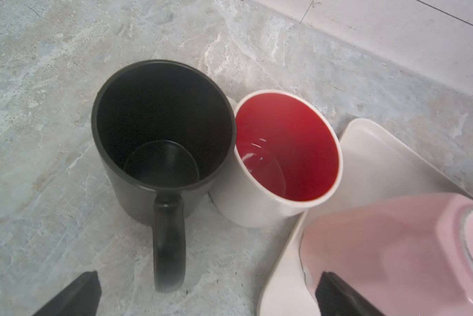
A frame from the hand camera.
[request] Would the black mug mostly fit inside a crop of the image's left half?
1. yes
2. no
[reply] 1.
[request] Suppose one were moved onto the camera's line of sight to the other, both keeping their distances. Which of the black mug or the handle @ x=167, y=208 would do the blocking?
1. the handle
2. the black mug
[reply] 1.
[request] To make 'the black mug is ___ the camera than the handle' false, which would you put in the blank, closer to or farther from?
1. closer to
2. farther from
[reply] 1.
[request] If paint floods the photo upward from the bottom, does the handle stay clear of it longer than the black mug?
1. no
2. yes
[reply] 1.
